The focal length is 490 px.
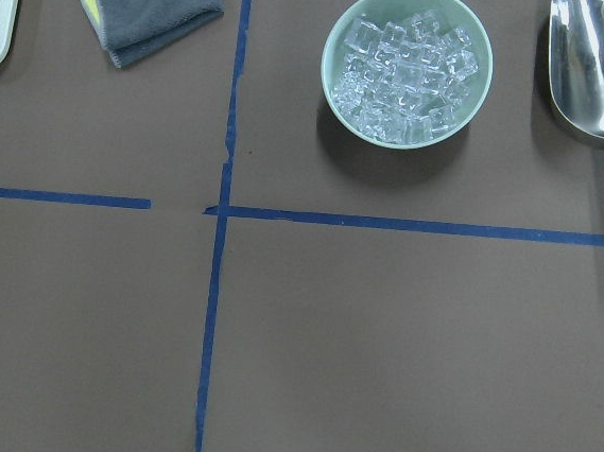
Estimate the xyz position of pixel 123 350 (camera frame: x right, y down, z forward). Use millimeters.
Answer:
(-169, 118, 467)

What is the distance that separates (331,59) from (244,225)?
16.7 centimetres

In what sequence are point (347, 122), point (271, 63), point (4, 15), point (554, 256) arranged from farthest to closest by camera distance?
point (4, 15), point (271, 63), point (554, 256), point (347, 122)

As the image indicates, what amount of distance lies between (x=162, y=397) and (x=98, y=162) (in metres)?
0.23

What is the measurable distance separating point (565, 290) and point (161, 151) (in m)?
0.39

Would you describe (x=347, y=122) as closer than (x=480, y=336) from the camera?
Yes

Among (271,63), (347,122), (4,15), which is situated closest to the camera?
(347,122)

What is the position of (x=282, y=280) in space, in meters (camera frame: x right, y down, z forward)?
(-0.018, 0.050, 0.451)

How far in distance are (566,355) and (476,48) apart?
0.27m

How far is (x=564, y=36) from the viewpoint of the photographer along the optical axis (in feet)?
1.34

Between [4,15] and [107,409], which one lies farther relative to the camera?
[4,15]

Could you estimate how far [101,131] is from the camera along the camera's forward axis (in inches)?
19.03

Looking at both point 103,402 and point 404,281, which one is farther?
point 103,402

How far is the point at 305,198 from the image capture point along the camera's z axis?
452mm

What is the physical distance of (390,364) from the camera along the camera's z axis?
43.4 cm

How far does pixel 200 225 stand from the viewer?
46.4cm

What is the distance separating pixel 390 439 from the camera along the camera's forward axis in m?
0.43

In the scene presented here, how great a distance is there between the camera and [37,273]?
1.588 feet

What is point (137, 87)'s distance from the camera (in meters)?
0.48

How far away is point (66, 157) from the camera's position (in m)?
0.49

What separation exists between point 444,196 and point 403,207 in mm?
36

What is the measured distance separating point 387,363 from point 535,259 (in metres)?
0.16

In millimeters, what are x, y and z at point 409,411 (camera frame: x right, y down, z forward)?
(93, 161, 430)
